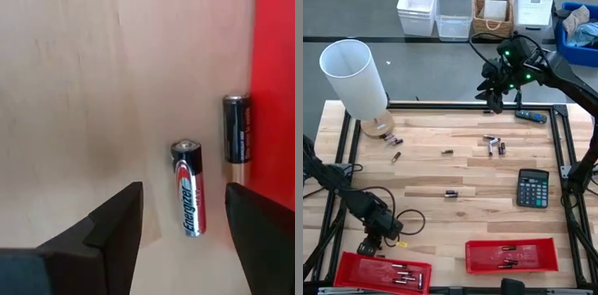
In the image seen by the wrist camera, must the arm shift upward or downward to aim at the silver battery located at [189, 199]? Reply in plain English.
Answer: Go down to aim at the silver battery located at [189, 199].
